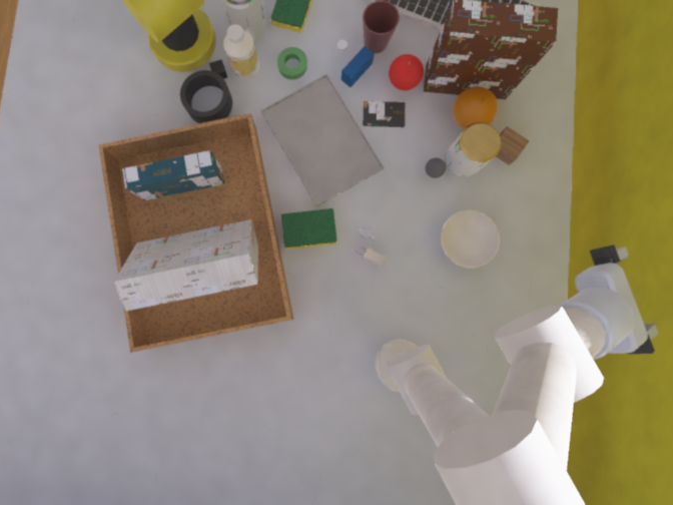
### I'm trying to figure out if the box at [189, 266] or point [227, 52] is closer to the camera. Which?
The box at [189, 266].

### Need depth of the bowl at [470, 238] from the camera.
Approximately 973 mm.

### If I'm looking through this camera, how far away is point [530, 38]?
Approximately 798 mm.

### Need depth of the block at [511, 145] from the camera.
Approximately 962 mm.

### Now determine: the cup at [379, 22] or point [163, 344], which is farther from the camera?
The cup at [379, 22].

### is point [507, 160] closer than 1500 mm to the camera
Yes.

### Depth estimate for point [160, 246], please.
Approximately 880 mm.

